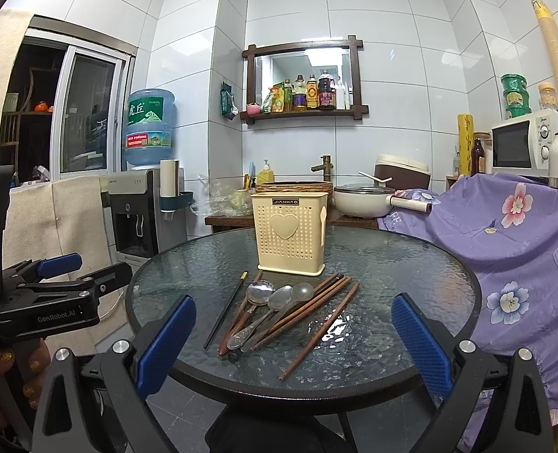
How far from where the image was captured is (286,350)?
10.13 inches

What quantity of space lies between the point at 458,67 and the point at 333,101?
93.4 cm

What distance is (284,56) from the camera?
1.297 m

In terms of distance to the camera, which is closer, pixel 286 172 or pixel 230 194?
pixel 230 194

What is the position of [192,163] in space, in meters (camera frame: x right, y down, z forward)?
(-0.449, -0.325, 1.176)

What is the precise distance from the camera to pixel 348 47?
1148 mm

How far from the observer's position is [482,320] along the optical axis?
0.448 meters

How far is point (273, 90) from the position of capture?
129.9 centimetres

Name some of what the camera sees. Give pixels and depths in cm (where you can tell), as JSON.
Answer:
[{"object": "purple floral cloth", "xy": [529, 238]}, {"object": "round glass table", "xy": [410, 269]}, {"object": "black chopstick", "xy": [225, 309], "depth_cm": 34.8}, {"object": "microwave", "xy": [522, 141]}, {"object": "cream perforated utensil holder", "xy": [290, 236], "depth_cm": 46.2}]

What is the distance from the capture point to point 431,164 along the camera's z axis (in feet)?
3.935

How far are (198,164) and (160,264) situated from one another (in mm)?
758

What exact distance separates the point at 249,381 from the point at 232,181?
51.22 inches

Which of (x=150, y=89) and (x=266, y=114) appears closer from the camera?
(x=150, y=89)

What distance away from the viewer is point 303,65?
1.284 meters

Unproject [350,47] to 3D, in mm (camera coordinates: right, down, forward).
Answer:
(418, -1094, 1137)

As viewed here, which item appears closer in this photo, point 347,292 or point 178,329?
point 178,329

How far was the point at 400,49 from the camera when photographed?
42.29 inches

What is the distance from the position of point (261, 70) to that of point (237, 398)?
168.0cm
